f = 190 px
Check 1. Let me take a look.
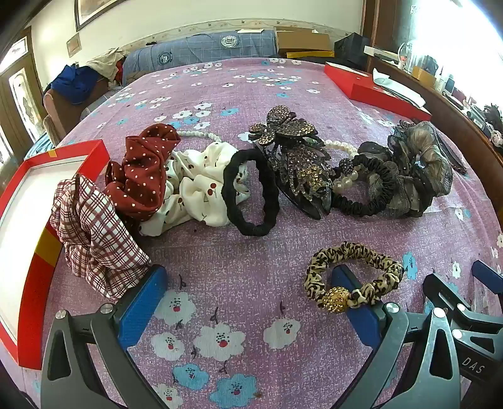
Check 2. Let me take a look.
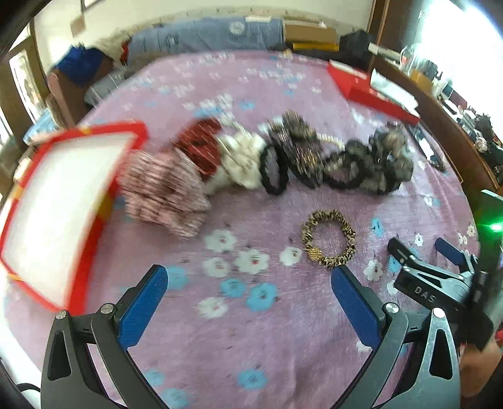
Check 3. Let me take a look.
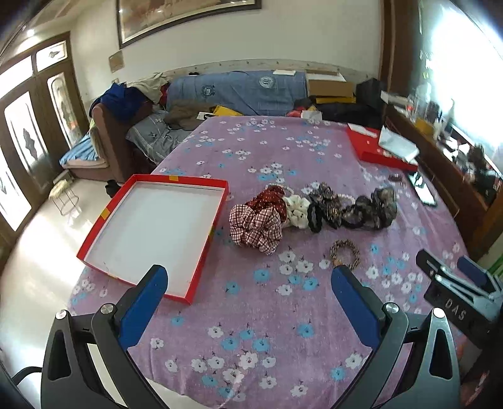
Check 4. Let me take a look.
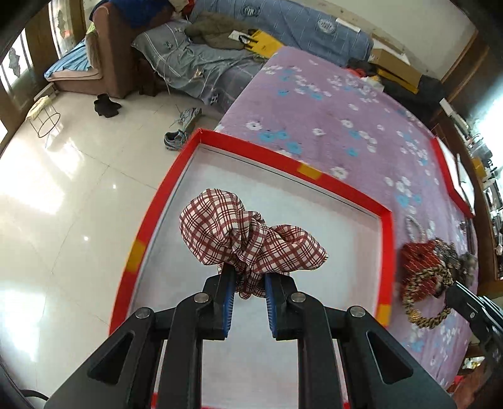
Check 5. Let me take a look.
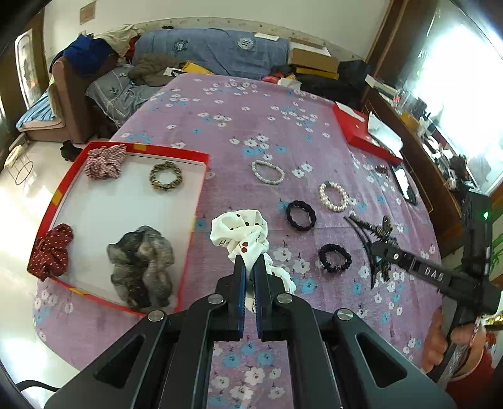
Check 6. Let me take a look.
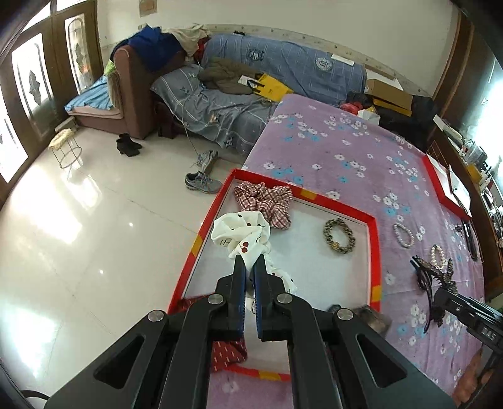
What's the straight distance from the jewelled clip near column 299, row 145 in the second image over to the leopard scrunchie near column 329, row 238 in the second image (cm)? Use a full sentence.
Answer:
The estimated distance from the leopard scrunchie near column 329, row 238 in the second image to the jewelled clip near column 299, row 145 in the second image is 10.1 centimetres.
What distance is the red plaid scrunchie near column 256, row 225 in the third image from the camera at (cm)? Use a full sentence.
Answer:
The camera is separated from the red plaid scrunchie near column 256, row 225 in the third image by 29.1 centimetres.
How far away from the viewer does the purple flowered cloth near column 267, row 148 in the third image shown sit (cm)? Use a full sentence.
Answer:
The purple flowered cloth near column 267, row 148 in the third image shown appears at a camera distance of 56.5 centimetres.
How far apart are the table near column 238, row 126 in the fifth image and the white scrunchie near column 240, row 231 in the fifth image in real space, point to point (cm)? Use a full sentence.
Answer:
Measured point to point, the table near column 238, row 126 in the fifth image and the white scrunchie near column 240, row 231 in the fifth image are 36.6 centimetres apart.
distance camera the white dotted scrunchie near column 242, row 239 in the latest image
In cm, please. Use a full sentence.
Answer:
Measured from the camera, the white dotted scrunchie near column 242, row 239 in the latest image is 12.8 centimetres away.
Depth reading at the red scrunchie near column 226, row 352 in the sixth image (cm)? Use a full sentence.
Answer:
The red scrunchie near column 226, row 352 in the sixth image appears at a camera distance of 14.4 centimetres.
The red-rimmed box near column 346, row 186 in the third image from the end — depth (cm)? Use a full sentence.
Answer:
From the look of it, the red-rimmed box near column 346, row 186 in the third image from the end is 20.5 centimetres from the camera.
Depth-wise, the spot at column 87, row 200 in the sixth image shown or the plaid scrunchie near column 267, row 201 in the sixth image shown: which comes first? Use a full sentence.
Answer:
In the depth comparison of the spot at column 87, row 200 in the sixth image shown and the plaid scrunchie near column 267, row 201 in the sixth image shown, the closer one is the plaid scrunchie near column 267, row 201 in the sixth image shown.
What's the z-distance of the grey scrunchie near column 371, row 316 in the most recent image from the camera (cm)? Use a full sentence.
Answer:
The range from the camera to the grey scrunchie near column 371, row 316 in the most recent image is 16.7 centimetres.
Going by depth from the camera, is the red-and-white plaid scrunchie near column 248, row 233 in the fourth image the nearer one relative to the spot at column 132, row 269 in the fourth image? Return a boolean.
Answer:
True
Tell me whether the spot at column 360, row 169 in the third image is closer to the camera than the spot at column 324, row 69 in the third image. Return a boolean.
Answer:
True
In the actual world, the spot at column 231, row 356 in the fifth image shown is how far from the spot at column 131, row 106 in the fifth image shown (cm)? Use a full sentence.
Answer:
The segment joining the spot at column 231, row 356 in the fifth image shown and the spot at column 131, row 106 in the fifth image shown has a length of 151.3 centimetres.
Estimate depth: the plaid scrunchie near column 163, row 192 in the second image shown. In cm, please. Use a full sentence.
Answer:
Relative to the camera, the plaid scrunchie near column 163, row 192 in the second image shown sits at a depth of 14.1 centimetres.
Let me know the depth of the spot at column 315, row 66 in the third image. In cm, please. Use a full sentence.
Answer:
The distance from the camera to the spot at column 315, row 66 in the third image is 138.6 centimetres.
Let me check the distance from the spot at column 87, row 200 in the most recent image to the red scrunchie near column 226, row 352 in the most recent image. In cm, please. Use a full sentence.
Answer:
From the spot at column 87, row 200 in the most recent image to the red scrunchie near column 226, row 352 in the most recent image it is 164.4 centimetres.
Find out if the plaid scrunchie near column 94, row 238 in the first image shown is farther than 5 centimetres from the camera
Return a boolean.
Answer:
True
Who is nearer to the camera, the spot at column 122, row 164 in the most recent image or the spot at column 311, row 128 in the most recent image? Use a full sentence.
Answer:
The spot at column 122, row 164 in the most recent image and the spot at column 311, row 128 in the most recent image differ in depth, and the closer of them is the spot at column 311, row 128 in the most recent image.
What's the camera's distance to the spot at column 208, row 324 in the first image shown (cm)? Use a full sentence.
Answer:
From the look of it, the spot at column 208, row 324 in the first image shown is 9.4 centimetres from the camera.
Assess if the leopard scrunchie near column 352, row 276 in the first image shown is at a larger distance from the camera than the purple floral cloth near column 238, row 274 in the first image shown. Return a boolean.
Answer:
False
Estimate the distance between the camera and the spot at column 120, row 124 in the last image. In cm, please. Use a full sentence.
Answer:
The distance between the lens and the spot at column 120, row 124 in the last image is 140.3 centimetres.
